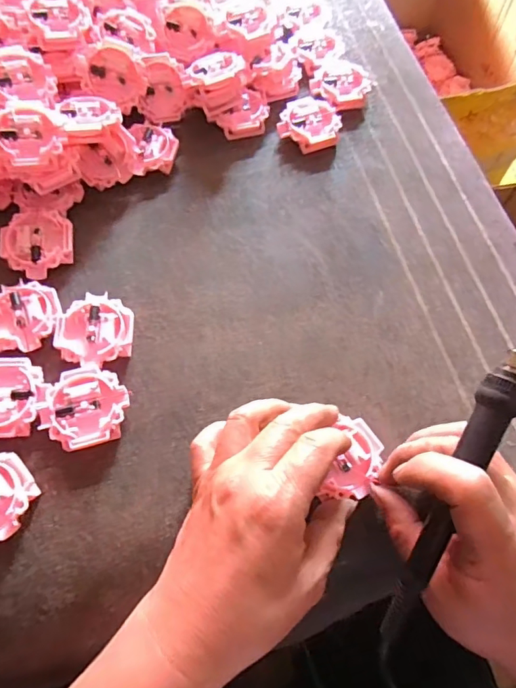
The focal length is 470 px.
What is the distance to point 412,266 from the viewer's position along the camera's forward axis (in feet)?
1.201

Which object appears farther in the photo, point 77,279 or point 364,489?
point 77,279

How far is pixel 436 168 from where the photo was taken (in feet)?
1.352

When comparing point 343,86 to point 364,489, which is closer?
point 364,489

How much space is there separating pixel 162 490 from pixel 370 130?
1.169 feet

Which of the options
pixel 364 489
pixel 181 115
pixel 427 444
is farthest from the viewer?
pixel 181 115

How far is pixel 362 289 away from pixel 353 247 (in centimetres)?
3.9

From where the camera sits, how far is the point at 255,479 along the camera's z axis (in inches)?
9.17

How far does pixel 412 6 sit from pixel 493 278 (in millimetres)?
972

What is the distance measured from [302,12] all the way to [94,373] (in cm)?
42.4

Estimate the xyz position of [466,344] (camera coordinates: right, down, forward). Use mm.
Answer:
(150, 1, 337)

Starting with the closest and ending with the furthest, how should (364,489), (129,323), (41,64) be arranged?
(364,489), (129,323), (41,64)

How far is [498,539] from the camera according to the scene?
21.5cm

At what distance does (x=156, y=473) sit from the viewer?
0.299 meters

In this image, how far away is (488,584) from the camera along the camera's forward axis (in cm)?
22.4

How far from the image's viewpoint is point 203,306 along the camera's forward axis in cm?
34.9

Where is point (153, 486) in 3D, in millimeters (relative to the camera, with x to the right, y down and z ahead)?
(-66, 90, 295)

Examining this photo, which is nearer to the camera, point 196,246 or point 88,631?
point 88,631

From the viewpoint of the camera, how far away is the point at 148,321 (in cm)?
34.3

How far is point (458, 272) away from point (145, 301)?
241mm

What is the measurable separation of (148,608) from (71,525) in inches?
3.21

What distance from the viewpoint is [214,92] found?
0.398m

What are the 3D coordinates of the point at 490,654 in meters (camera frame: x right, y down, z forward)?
(0.121, 0.162, 0.244)
